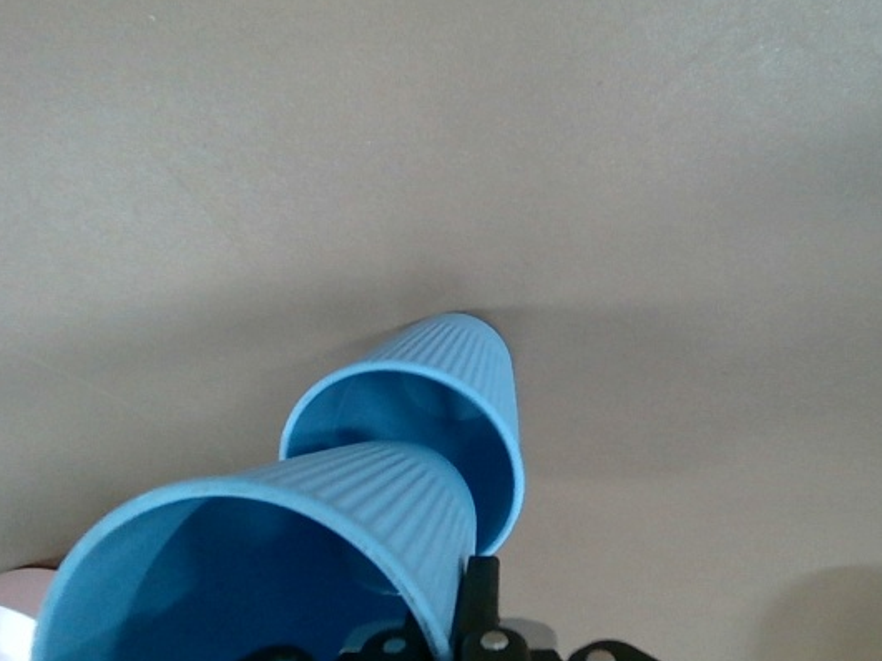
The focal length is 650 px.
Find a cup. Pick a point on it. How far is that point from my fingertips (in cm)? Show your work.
Where the fingertips would meet: at (460, 590), depth ~ 16.4 cm
Cup: at (382, 394), depth ~ 29.3 cm
Ahead = object depth - fingertip depth = 29.3 - 16.4 = 12.9 cm
Right of the fingertips ~ -4.4 cm
Down from the fingertips ~ -4.2 cm
Straight-line distance = sqrt(ahead**2 + right**2 + down**2) = sqrt(12.9**2 + (-4.4)**2 + (-4.2)**2) = 14.3 cm
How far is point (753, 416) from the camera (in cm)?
31.3
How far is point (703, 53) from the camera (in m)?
0.268
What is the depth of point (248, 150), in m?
0.290
